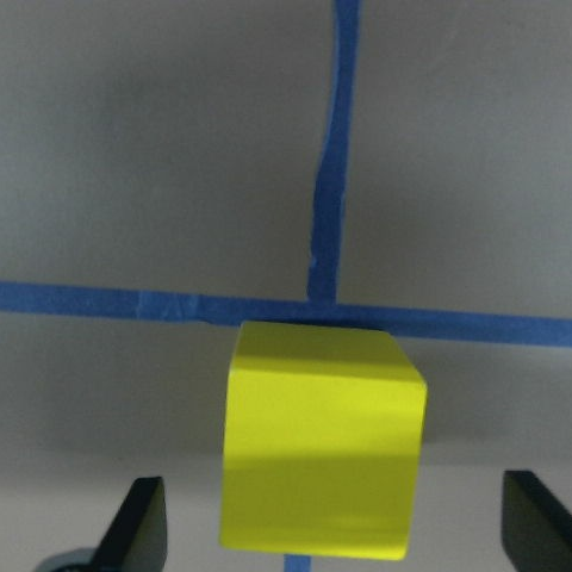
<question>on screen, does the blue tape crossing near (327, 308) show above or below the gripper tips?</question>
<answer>In the frame, the blue tape crossing near (327, 308) is above the gripper tips.</answer>
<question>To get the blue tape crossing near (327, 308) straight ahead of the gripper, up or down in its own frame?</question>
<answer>The gripper should go up.</answer>
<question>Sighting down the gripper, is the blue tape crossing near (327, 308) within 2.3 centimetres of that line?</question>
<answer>no</answer>
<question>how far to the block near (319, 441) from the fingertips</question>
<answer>Distance is 0.029 metres.</answer>
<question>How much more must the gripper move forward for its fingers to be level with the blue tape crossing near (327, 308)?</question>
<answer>I'd say 0.032 metres.</answer>
